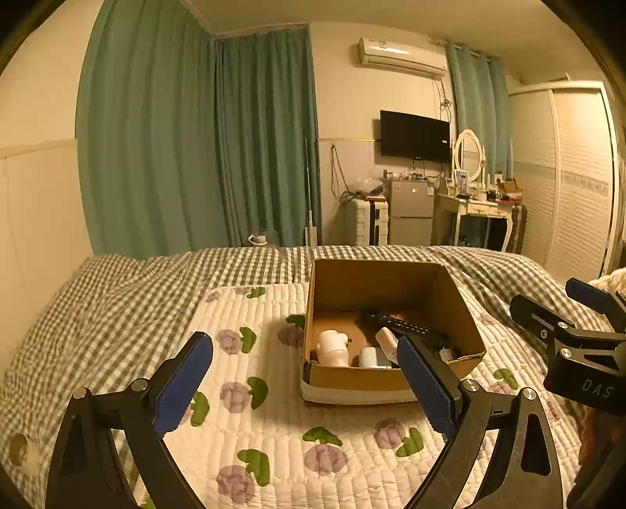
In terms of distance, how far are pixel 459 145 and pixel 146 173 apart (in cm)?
258.6

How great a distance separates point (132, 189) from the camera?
92.6 cm

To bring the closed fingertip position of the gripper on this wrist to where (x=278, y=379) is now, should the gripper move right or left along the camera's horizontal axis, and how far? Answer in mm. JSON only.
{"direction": "left", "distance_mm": 35}

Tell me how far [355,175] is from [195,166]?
137.9 cm

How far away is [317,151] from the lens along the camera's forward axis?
2.009 m

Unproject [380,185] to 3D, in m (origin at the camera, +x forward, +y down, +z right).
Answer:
(1.762, -0.656, 0.604)

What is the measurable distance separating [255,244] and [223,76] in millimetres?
1751

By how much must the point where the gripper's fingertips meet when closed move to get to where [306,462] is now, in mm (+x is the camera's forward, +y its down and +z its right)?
(67, 175, 3)

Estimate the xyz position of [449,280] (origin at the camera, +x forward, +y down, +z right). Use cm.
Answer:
(32.5, 2.0, 22.6)

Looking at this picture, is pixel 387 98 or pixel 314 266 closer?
pixel 314 266

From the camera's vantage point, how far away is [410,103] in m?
1.739

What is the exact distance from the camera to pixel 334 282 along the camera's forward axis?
384 mm

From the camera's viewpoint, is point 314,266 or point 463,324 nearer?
point 463,324

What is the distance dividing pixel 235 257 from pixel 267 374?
352mm

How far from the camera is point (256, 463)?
0.624ft

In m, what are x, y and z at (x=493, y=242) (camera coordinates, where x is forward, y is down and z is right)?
(1.980, -0.272, 2.027)

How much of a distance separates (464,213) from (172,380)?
2204mm

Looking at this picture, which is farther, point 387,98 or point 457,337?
point 387,98

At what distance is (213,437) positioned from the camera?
21.0 cm

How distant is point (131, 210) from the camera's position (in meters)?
0.938

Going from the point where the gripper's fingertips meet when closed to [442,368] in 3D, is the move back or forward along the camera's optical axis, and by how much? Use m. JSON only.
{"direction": "back", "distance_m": 0.055}

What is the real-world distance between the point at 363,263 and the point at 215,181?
2.049m

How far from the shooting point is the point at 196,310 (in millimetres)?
388

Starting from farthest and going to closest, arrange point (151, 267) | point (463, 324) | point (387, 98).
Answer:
point (387, 98)
point (151, 267)
point (463, 324)

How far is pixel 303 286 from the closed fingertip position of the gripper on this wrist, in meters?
0.361

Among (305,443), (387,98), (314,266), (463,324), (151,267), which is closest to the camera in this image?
(305,443)

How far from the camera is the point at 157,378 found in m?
0.067
